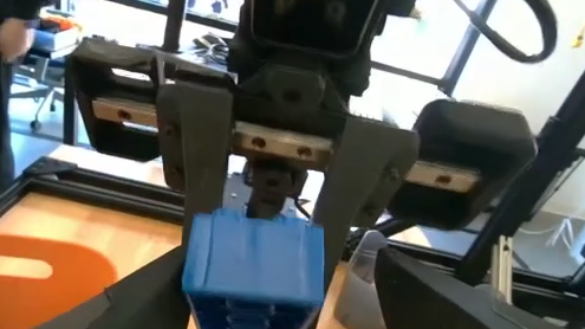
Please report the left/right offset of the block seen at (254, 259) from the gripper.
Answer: 0.4 inches to the left.
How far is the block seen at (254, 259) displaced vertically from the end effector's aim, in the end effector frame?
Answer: 0.6 inches up.
